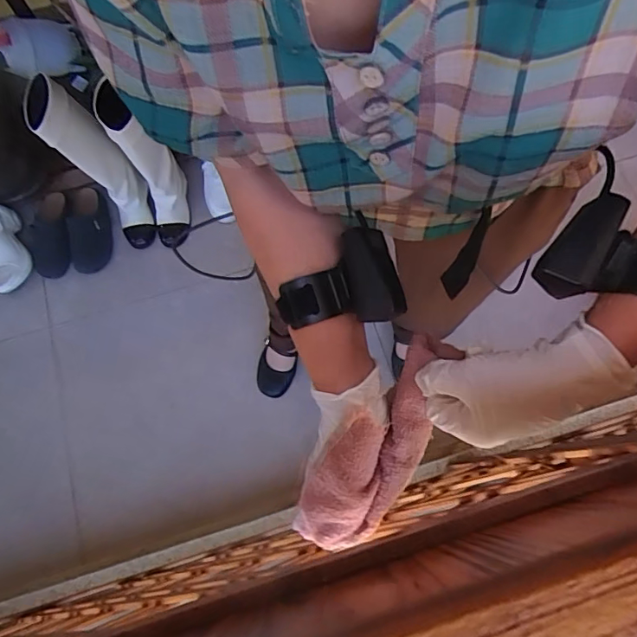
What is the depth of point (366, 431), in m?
0.352
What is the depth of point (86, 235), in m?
1.315
